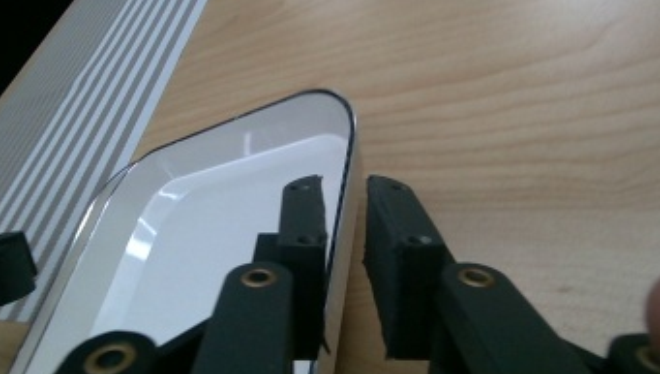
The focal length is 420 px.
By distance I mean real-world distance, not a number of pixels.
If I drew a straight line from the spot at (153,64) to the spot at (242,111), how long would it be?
About 14.3cm.
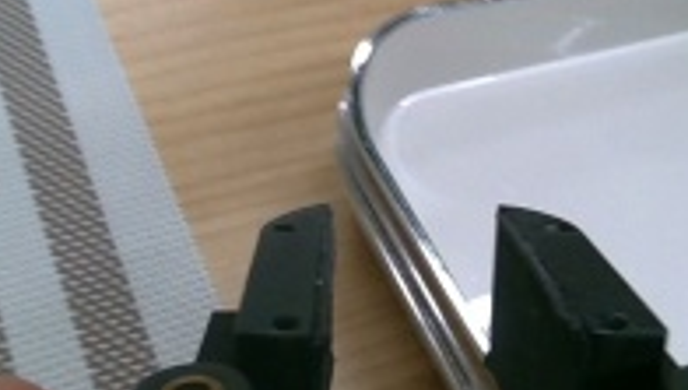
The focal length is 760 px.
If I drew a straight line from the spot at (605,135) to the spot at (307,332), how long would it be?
About 13.0cm.
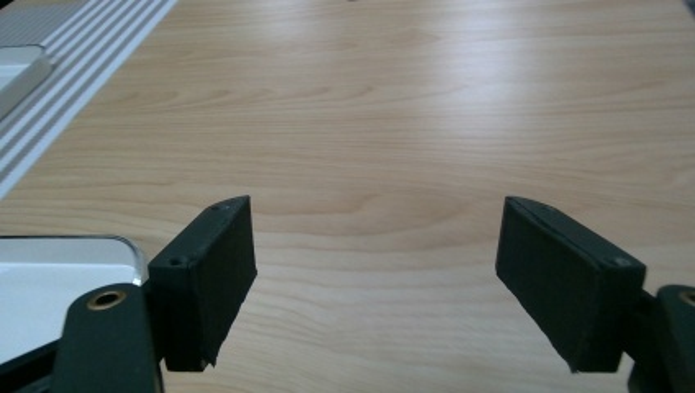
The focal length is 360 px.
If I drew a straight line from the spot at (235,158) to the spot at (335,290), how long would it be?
About 12.0cm.
